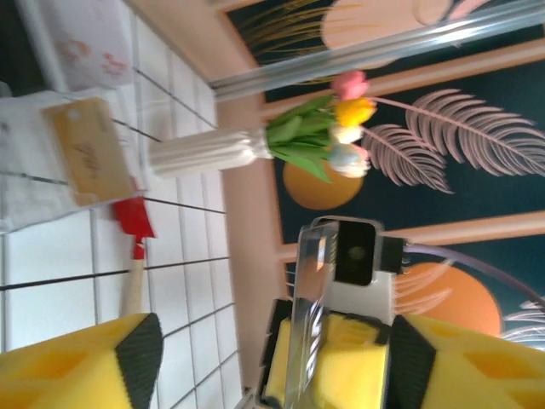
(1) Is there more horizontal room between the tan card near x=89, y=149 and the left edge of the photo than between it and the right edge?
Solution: no
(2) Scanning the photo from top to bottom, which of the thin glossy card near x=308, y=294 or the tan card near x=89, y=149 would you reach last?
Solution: the thin glossy card
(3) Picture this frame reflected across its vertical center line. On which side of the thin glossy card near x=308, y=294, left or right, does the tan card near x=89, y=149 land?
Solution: right
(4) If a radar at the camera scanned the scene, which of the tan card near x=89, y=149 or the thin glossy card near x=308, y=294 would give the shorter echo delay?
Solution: the thin glossy card
